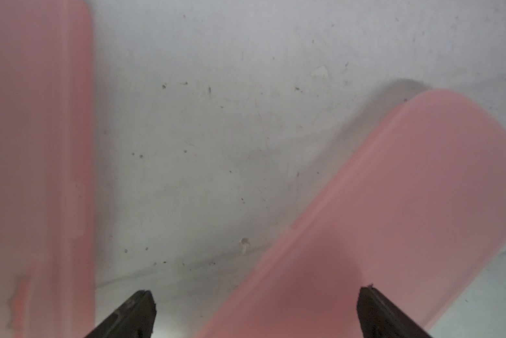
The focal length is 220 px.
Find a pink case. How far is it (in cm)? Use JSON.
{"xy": [432, 195], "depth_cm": 11.0}
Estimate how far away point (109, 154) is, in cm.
11.0
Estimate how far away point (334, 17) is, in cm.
10.8
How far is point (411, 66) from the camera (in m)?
0.11
